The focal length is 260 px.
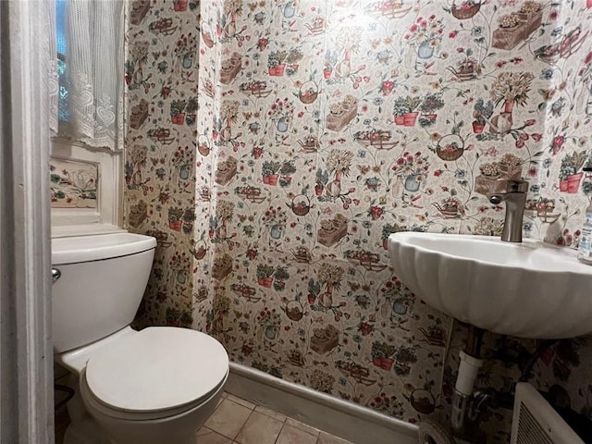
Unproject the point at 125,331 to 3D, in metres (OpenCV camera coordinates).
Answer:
(-0.64, 0.41, 0.98)

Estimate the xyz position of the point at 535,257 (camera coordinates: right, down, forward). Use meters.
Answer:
(0.61, 0.09, 0.66)

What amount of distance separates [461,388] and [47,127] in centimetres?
109

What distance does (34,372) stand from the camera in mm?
382

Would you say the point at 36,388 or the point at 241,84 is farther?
the point at 241,84

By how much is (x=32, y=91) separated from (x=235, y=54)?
0.95 m

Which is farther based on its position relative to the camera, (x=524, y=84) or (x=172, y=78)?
(x=172, y=78)

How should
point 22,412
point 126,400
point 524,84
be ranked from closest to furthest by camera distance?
point 22,412 < point 126,400 < point 524,84

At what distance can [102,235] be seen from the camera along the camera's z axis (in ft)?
3.53

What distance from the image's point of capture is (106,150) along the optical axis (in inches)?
44.1

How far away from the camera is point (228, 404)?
1152mm

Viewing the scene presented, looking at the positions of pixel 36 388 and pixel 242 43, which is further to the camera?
pixel 242 43

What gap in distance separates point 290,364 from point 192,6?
4.91 ft

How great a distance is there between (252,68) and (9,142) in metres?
0.95

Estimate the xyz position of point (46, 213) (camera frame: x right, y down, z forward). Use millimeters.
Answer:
(-370, -13, 389)

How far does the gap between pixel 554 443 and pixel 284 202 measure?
948mm

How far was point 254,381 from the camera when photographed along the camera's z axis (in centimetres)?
116

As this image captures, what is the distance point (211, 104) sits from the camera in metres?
1.12

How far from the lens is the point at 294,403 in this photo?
1090 mm

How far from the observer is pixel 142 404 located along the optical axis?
609mm

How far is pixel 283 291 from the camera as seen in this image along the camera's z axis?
3.62 feet

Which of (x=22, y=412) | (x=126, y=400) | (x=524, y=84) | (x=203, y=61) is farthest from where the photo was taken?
(x=203, y=61)

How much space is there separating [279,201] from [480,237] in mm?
707
